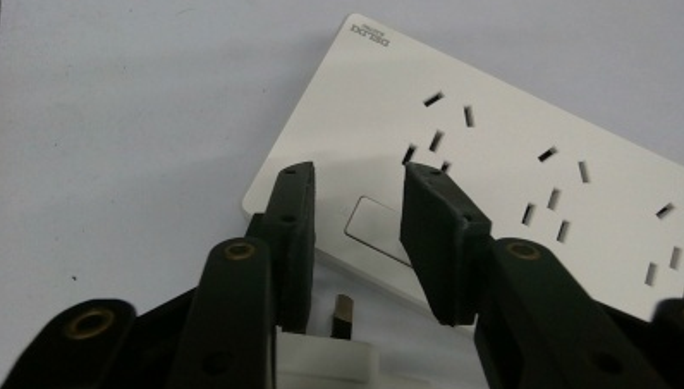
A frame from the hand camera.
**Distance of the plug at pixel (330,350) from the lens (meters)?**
0.102 m

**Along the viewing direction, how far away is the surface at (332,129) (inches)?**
4.9 in

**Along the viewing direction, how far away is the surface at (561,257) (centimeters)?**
12.1 cm

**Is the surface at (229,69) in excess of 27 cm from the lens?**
no

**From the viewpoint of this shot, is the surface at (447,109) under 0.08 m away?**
no

